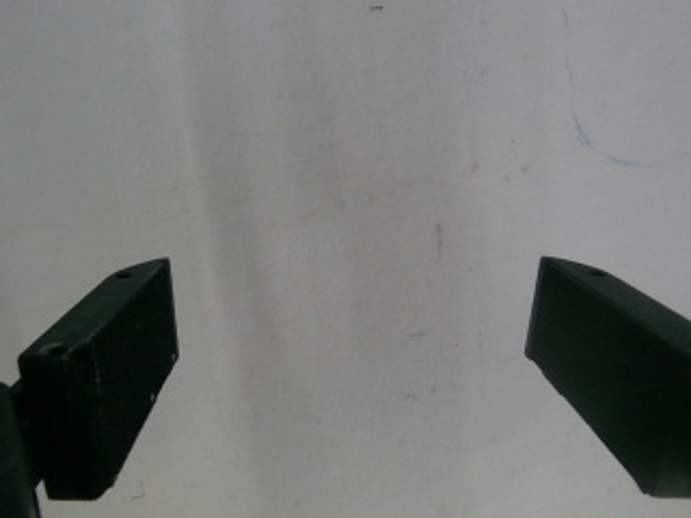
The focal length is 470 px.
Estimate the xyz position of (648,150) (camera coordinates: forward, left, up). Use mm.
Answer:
(206, -127, 46)

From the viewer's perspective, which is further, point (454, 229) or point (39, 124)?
point (454, 229)

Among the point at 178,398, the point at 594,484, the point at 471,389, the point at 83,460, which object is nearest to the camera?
the point at 83,460

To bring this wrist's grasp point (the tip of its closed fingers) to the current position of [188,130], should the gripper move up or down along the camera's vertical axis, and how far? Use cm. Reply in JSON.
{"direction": "up", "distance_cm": 5.1}

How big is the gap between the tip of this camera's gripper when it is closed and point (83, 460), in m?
0.065

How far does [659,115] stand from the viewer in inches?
8.05

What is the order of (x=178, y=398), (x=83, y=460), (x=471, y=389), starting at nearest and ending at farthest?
(x=83, y=460)
(x=178, y=398)
(x=471, y=389)

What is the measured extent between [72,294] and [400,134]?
0.134 m

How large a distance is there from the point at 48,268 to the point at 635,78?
23.9cm

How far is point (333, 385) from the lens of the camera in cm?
19.0

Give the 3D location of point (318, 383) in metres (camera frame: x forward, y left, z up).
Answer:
(0.189, 0.011, -0.050)

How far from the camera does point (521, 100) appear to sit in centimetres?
18.8

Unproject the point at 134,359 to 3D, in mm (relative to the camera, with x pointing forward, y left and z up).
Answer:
(79, 37, -18)

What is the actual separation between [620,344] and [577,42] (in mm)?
155

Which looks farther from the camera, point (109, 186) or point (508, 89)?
point (508, 89)

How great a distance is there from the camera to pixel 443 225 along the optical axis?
19.0 centimetres

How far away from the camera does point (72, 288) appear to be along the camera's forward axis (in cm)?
16.0

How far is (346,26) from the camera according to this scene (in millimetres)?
167

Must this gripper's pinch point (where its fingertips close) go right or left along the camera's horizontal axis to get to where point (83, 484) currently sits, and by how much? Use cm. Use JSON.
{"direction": "left", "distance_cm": 4.0}

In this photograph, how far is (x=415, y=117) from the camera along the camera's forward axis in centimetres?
17.9

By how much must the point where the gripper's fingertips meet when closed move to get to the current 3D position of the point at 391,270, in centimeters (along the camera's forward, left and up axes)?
(7.5, -1.8, 0.2)

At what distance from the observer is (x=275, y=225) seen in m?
0.173

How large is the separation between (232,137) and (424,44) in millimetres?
79

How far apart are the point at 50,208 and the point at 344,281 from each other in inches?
4.27

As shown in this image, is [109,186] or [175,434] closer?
[109,186]

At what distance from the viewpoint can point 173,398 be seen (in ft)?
0.576

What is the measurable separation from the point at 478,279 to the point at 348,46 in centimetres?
10.4
